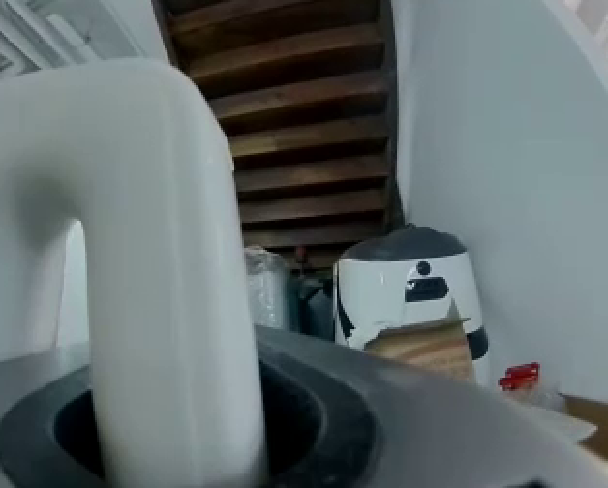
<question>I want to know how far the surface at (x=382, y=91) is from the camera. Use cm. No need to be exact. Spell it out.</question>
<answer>One hundred sixty-three centimetres</answer>
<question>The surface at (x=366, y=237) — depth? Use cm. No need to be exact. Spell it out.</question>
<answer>Two hundred thirty-seven centimetres</answer>
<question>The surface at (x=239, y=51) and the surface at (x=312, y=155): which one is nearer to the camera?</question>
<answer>The surface at (x=239, y=51)</answer>
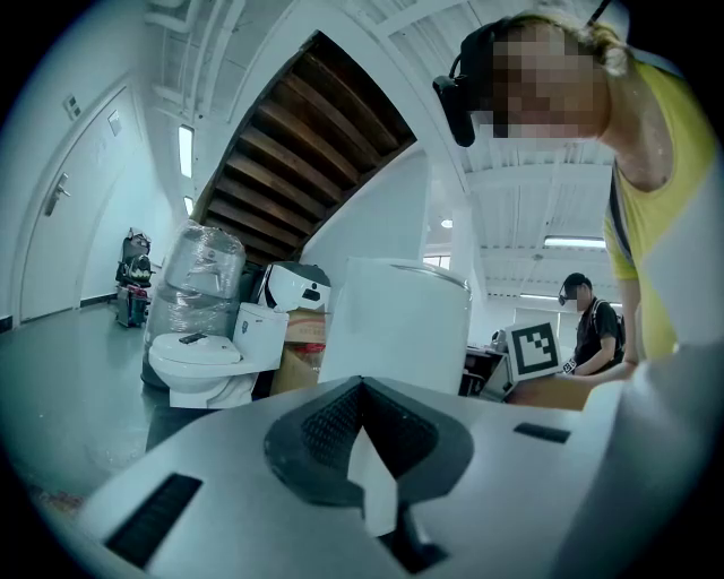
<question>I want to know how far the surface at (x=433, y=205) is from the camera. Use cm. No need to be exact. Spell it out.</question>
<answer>Two hundred thirty-two centimetres</answer>
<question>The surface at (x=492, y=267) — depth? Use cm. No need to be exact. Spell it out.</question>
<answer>Three hundred forty-five centimetres</answer>
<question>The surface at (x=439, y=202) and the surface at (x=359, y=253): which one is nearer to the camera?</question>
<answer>The surface at (x=359, y=253)</answer>
